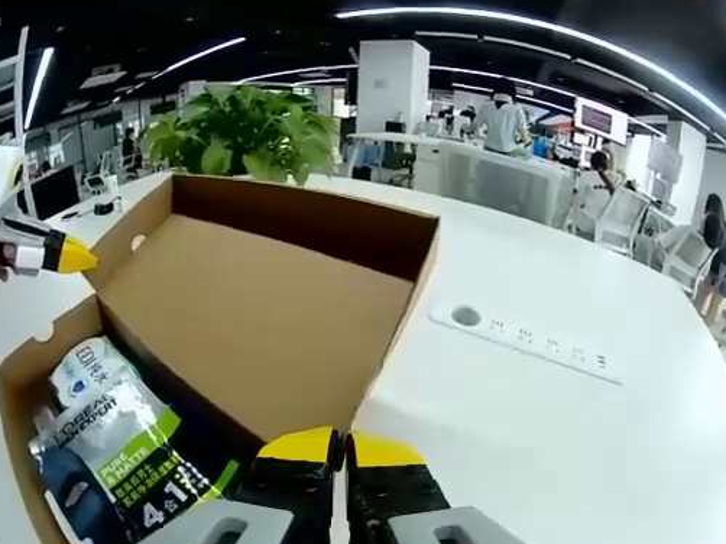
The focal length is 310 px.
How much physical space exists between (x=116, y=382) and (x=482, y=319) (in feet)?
1.354

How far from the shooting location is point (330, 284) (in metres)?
0.200

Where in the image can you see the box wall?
(29, 392)

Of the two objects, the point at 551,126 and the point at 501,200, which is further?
the point at 551,126

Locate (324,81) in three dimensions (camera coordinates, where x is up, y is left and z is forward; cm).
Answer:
(403.6, 72.6, 552.2)

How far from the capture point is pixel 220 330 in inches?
7.15

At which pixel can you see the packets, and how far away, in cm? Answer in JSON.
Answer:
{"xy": [130, 457], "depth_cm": 12.1}

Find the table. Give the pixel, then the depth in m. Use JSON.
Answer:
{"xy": [557, 479], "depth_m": 0.181}

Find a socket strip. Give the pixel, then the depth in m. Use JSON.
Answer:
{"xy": [528, 334], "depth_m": 0.357}

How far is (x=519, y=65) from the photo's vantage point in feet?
14.576

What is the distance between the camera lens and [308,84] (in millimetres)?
5585

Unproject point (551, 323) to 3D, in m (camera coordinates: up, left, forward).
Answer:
(-0.071, -0.277, 0.380)

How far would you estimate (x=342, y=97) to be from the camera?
5.598m

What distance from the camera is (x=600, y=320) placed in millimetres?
391

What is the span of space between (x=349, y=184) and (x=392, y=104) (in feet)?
15.702

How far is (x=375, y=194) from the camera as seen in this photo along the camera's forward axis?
883mm

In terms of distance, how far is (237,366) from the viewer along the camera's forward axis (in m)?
0.164

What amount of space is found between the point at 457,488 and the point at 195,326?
0.763 feet

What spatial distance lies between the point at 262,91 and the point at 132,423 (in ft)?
1.726

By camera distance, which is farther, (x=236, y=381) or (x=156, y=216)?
(x=156, y=216)

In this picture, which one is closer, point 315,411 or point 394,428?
point 315,411
